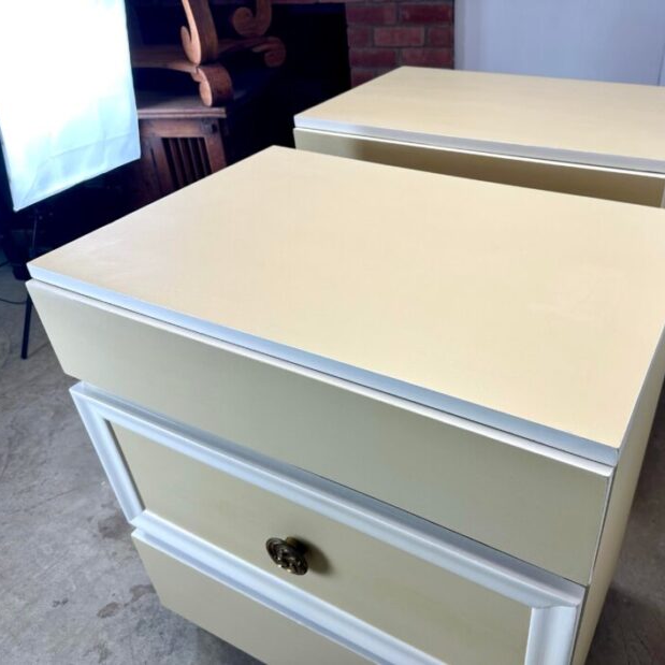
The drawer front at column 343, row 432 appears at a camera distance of 78.6 cm.
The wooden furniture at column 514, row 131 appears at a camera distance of 117.2 cm.
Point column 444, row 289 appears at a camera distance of 83.9 cm.
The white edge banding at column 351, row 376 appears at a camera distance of 75.6 cm.
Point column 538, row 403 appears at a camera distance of 70.9 cm.
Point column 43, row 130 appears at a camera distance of 160.8 cm.
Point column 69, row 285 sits 89.3 cm from the camera.
